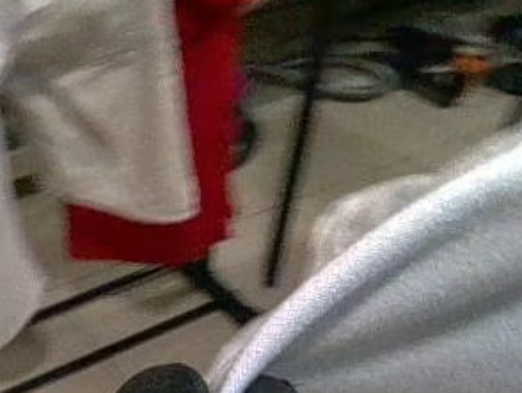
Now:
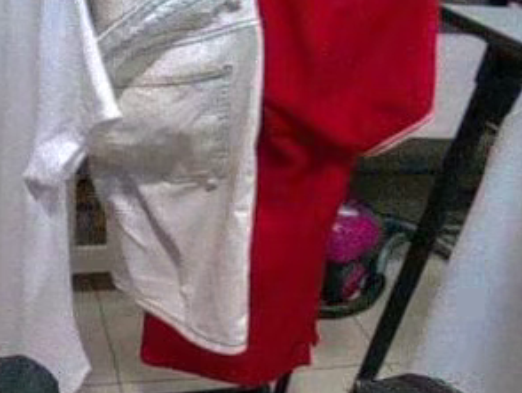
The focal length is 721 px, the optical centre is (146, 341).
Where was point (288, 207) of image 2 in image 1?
[199, 67]
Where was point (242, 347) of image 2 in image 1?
[187, 213]
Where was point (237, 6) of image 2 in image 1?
out of view
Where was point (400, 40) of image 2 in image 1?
out of view
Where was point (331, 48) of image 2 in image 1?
out of view
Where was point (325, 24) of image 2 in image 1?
out of view
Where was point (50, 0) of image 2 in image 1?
out of view
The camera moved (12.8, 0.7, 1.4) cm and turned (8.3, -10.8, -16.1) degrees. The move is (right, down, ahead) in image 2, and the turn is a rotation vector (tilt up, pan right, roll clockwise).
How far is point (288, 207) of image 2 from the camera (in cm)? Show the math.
Same point in image 1: (199, 67)
Lens distortion: small
With the camera's turn undone = (199, 67) rotated by (-8.3, 10.8, 16.1) degrees = (393, 215)
Shift in x = 393 − 288 = 105 px
Pixels from centre = 393 − 146 = 247 px
Depth = (focal length × move right − pixels from centre × move ahead) ÷ shift = (721 × 12.8 − 247 × 1.4) ÷ 105 = (9228.8 − 345.8) ÷ 105 = 8883 ÷ 105 = 84.6 cm
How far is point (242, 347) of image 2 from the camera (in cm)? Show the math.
Same point in image 1: (187, 213)
Lens distortion: small
With the camera's turn undone = (187, 213) rotated by (-8.3, 10.8, 16.1) degrees = (344, 351)
Shift in x = 344 − 242 = 102 px
Pixels from centre = 344 − 146 = 198 px
Depth = (focal length × move right − pixels from centre × move ahead) ÷ shift = (721 × 12.8 − 198 × 1.4) ÷ 102 = (9228.8 − 277.2) ÷ 102 = 8951.6 ÷ 102 = 87.8 cm
